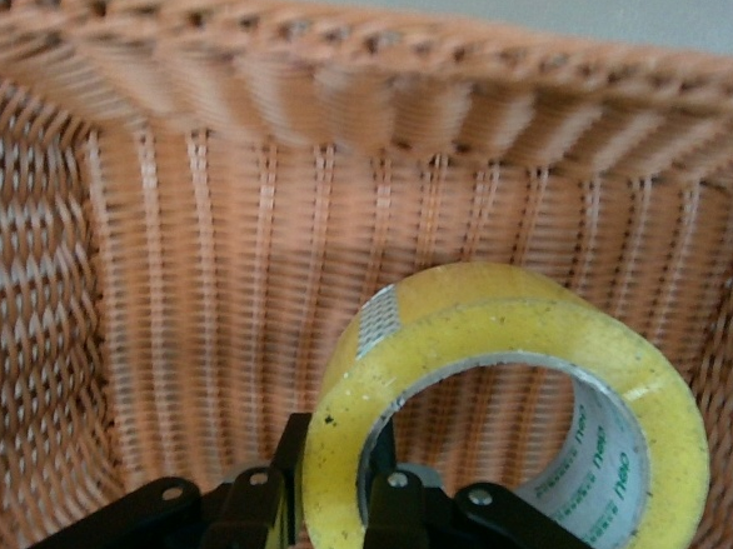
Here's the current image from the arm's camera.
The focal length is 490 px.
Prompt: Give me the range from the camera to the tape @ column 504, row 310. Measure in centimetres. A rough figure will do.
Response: 12

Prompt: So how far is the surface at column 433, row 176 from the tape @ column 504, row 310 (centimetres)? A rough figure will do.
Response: 9

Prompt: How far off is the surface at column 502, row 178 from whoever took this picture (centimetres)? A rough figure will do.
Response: 19

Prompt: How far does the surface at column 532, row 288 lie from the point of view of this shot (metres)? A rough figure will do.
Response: 0.13

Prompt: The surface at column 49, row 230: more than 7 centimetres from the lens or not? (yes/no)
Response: yes

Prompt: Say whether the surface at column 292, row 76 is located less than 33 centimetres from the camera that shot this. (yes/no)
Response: yes

